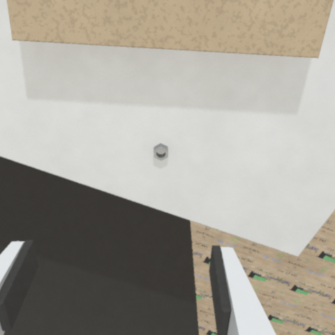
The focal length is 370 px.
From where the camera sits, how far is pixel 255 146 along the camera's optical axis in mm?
332

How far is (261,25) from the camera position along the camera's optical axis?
0.25 m

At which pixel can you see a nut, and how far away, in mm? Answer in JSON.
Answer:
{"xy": [160, 156], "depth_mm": 334}

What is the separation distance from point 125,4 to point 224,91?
10.9 cm

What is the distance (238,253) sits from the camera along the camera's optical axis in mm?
1443

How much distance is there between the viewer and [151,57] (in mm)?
293

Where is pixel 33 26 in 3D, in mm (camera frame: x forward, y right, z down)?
(251, -93, -98)

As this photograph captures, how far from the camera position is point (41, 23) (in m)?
0.25

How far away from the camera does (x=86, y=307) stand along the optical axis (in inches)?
21.76

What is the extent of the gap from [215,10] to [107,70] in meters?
0.10

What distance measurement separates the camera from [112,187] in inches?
13.97

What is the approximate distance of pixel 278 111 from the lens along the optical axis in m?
0.32

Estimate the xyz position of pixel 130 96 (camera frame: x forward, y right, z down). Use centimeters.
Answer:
(30.9, -3.2, -6.0)
